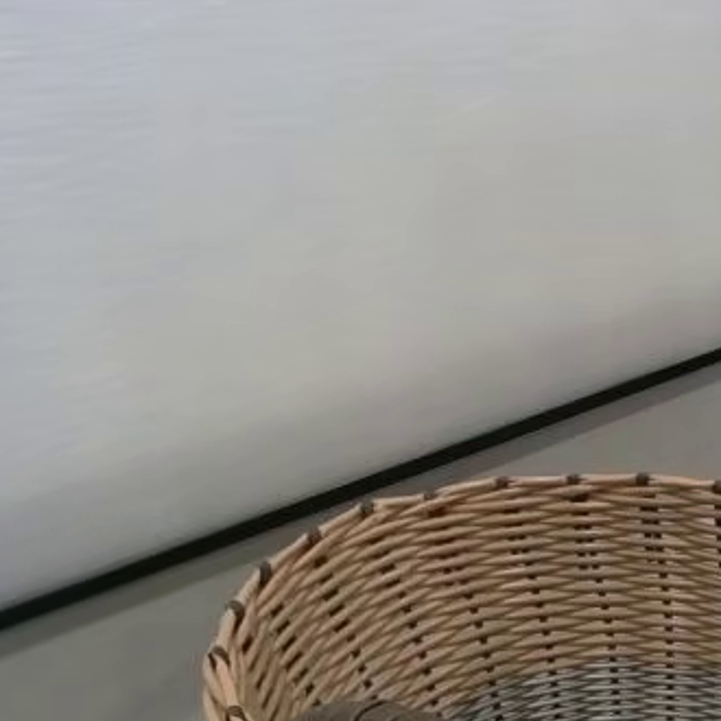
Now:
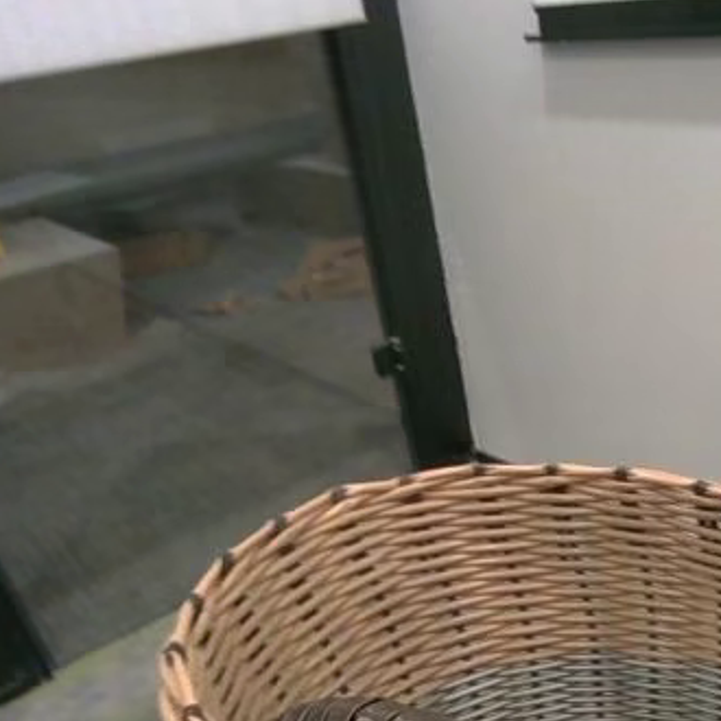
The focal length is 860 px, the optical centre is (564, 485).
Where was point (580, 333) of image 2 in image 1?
hidden
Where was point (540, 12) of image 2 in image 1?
hidden
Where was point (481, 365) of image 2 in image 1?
hidden
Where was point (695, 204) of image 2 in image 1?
hidden
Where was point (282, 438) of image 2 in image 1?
hidden
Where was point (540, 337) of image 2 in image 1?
hidden
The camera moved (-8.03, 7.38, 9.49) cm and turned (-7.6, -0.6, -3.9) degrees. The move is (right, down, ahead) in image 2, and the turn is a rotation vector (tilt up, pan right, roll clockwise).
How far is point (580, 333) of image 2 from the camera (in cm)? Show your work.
Same point in image 1: hidden, so can't triangulate
Estimated depth ≈ 171.4 cm
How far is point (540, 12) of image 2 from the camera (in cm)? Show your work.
Same point in image 1: hidden, so can't triangulate
Estimated depth ≈ 141.8 cm
